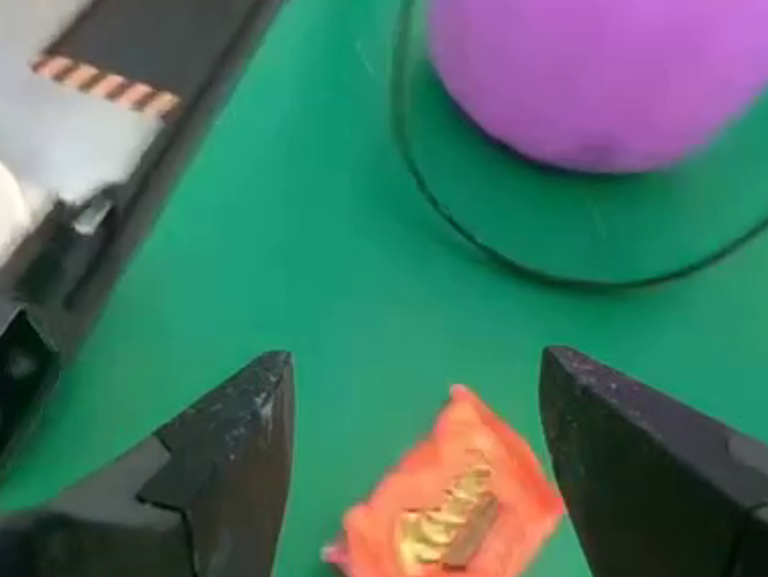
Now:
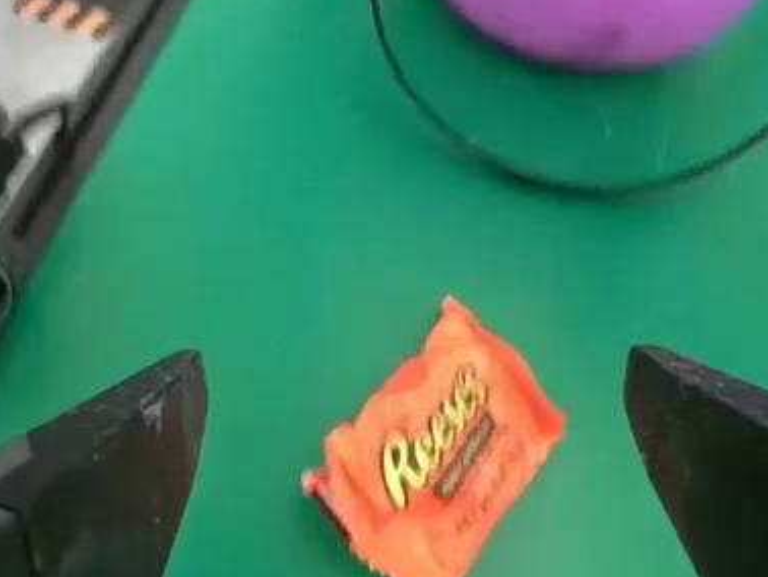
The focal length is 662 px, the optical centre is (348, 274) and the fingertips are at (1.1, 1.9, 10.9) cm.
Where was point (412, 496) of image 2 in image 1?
[424, 569]
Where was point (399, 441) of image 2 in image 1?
[412, 518]
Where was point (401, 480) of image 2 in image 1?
[415, 554]
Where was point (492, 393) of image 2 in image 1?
[498, 474]
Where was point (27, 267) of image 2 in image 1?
[73, 340]
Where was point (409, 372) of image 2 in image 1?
[421, 454]
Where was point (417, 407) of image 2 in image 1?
[429, 486]
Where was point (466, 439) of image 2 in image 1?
[475, 517]
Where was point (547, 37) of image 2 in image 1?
[545, 141]
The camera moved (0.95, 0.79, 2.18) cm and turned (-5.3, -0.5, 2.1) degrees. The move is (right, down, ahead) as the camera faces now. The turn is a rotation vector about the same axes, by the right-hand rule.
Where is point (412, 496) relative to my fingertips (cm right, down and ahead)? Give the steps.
Same point in image 1: (424, 569)
Lens distortion: small
Corrected for the turn = (424, 569) rotated by (5.3, 0.5, -2.1) degrees = (436, 496)
Parallax in x = 436 - 412 = 24 px
Pixels from centre = 436 - 348 = 88 px
Depth = (focal length * move right - pixels from centre * move ahead) / parallax = (662 * 0.95 - 88 * 2.18) / 24 = (628.9 - 191.84) / 24 = 437.06 / 24 = 18.2 cm
Right of the camera = (x - centre x) * depth / focal length = (412 - 348) * 18.2 / 662 = 1.8 cm
Down from the camera = (y - centre y) * depth / focal length = (496 - 274) * 18.2 / 662 = 6.1 cm
Offset = (right, down, depth) - fingertips = (1.8, 6.1, 18.2) - (1.1, 1.9, 10.9) = (0.7, 4.2, 7.3) cm
Is that point where the fingertips would close? no
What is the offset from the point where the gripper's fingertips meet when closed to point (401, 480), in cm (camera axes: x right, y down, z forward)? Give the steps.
Same point in image 1: (415, 554)
Lens distortion: small
Corrected for the turn = (415, 554) rotated by (5.3, 0.5, -2.1) degrees = (427, 482)
Parallax in x = 427 - 401 = 26 px
Pixels from centre = 427 - 348 = 79 px
Depth = (focal length * move right - pixels from centre * move ahead) / parallax = (662 * 0.95 - 79 * 2.18) / 26 = (628.9 - 172.22) / 26 = 456.68 / 26 = 17.6 cm
Right of the camera = (x - centre x) * depth / focal length = (401 - 348) * 17.6 / 662 = 1.4 cm
Down from the camera = (y - centre y) * depth / focal length = (480 - 274) * 17.6 / 662 = 5.5 cm
Offset = (right, down, depth) - fingertips = (1.4, 5.5, 17.6) - (1.1, 1.9, 10.9) = (0.3, 3.6, 6.7) cm
Is that point where the fingertips would close? no
